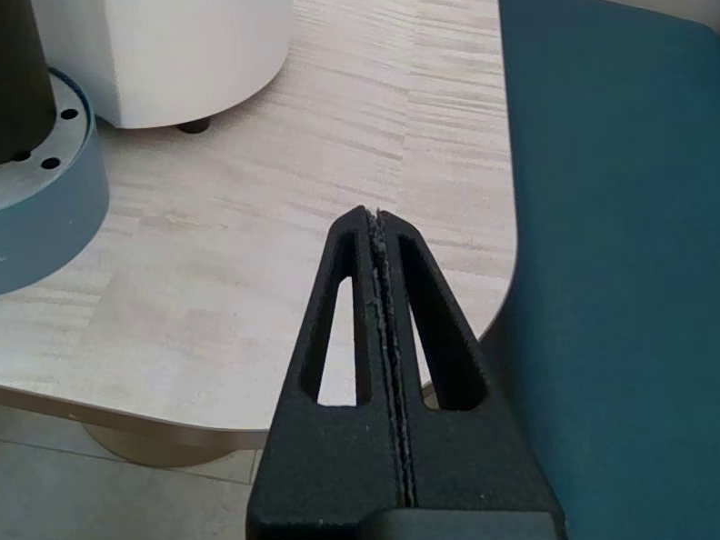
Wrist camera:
Between point 562,460 and point 685,55, what's closest to the camera? Answer in a sentence.
Answer: Out of point 562,460 and point 685,55, closest to the camera is point 562,460.
Compute the depth of point 396,84 in camera coordinates. Give it in cm. No need to be exact. Answer in a sentence.
Answer: The camera is separated from point 396,84 by 39 cm.
From point 279,335, how far is point 396,84 in cm? No need to be exact. Answer in a sentence.
Answer: The distance separating point 279,335 and point 396,84 is roughly 21 cm.
